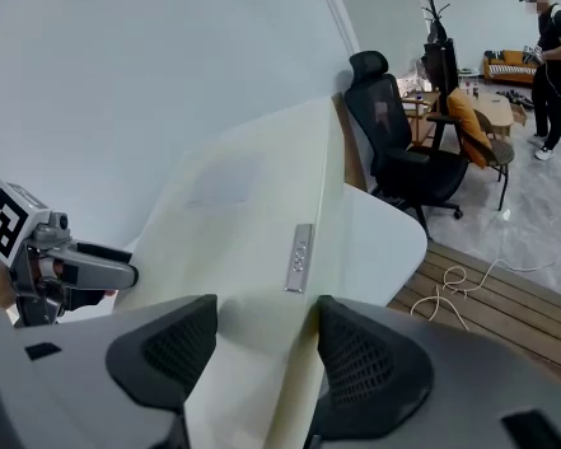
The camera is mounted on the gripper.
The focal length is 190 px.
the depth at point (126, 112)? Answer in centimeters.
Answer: Roughly 45.4 centimeters.
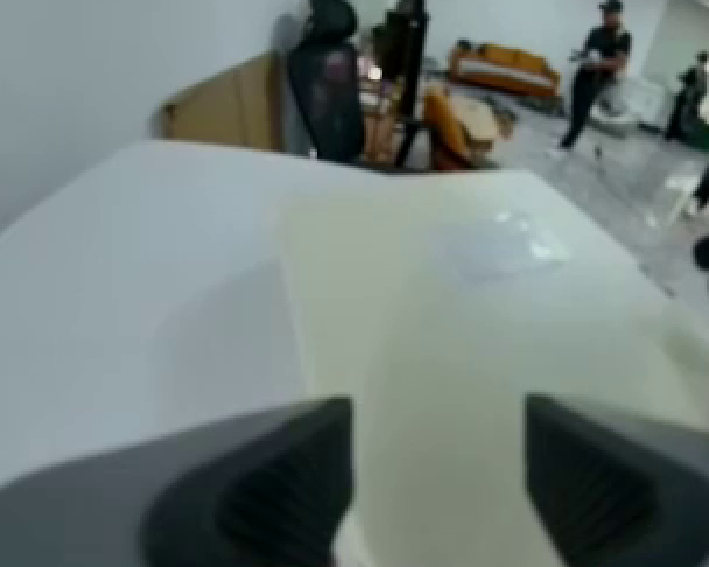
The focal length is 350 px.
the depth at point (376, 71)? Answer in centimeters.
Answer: Roughly 271.5 centimeters.
